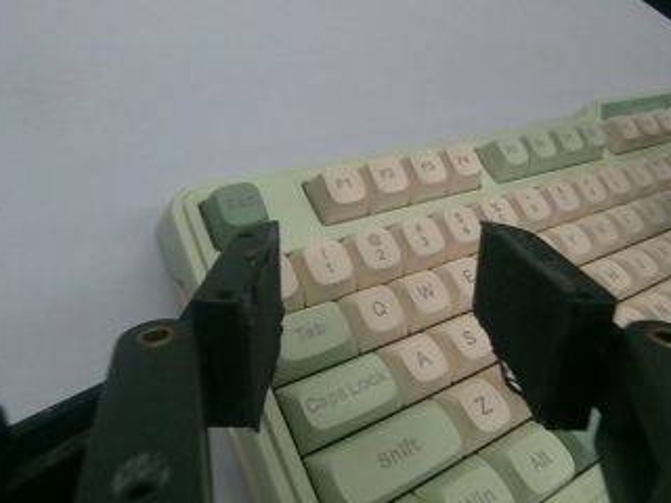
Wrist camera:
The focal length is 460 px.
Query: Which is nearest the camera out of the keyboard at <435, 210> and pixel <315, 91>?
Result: keyboard at <435, 210>
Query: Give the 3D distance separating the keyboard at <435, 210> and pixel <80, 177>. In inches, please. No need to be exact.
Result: 6
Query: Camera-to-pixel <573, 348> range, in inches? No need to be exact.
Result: 3
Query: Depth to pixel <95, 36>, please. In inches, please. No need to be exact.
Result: 9
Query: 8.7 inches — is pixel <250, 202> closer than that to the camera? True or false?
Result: True.
